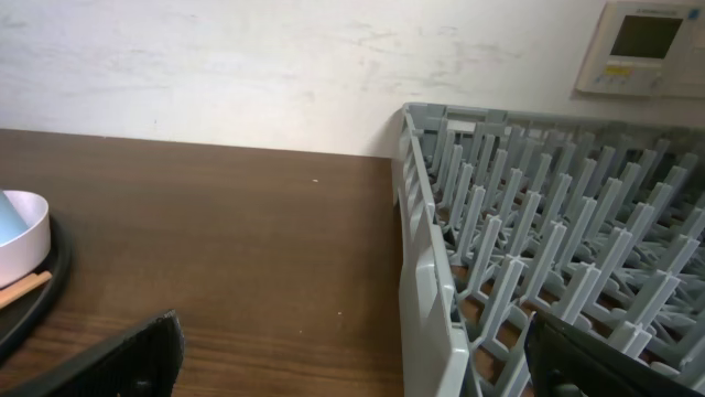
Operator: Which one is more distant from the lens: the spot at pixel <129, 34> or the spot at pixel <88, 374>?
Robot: The spot at pixel <129, 34>.
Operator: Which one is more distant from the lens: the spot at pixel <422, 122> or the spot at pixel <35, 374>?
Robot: The spot at pixel <422, 122>.
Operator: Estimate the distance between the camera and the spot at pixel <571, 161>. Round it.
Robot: 57 cm.
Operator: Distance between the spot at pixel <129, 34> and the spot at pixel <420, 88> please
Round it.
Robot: 46 cm.
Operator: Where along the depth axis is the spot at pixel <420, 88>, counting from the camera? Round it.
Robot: 57 cm.
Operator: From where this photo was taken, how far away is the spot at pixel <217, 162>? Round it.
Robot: 57 cm.
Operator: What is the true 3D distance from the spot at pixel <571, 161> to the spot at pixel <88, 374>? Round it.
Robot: 65 cm.
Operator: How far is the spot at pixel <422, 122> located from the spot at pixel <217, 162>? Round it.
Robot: 33 cm.
